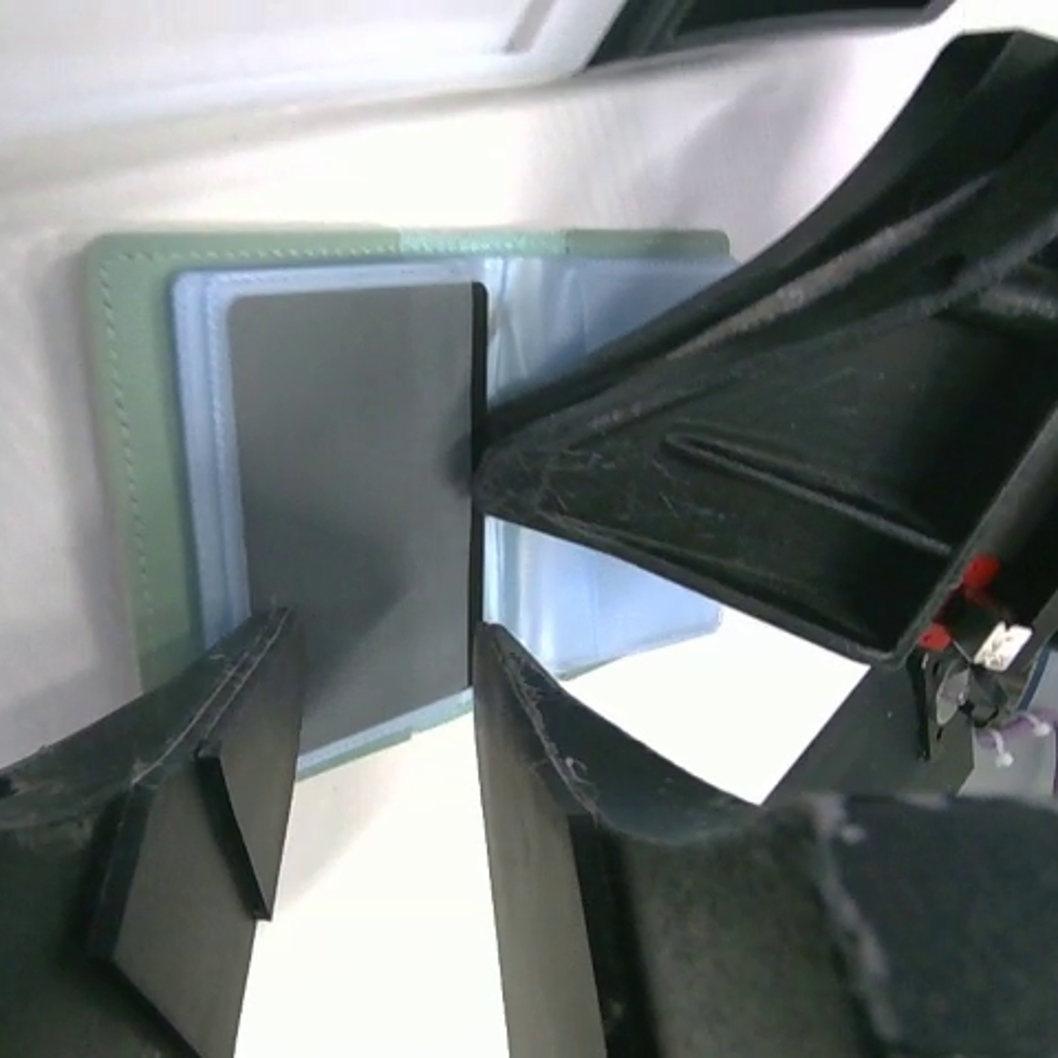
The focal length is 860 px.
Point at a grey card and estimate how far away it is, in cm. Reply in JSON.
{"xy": [349, 380], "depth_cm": 15.6}
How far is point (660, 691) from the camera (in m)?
0.245
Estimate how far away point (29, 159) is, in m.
0.121
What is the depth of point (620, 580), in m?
0.212
